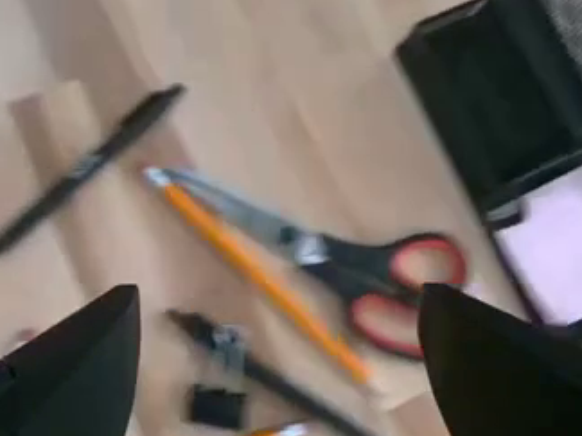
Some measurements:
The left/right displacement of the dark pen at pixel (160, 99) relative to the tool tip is 2 inches left.
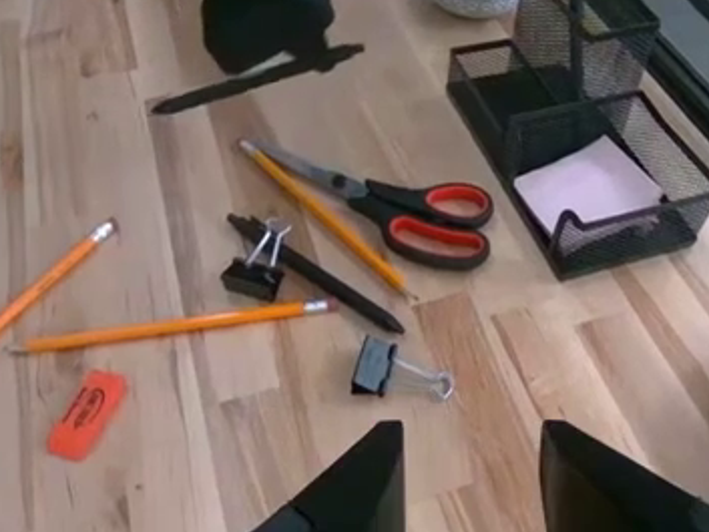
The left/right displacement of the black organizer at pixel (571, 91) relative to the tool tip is 4 inches right.
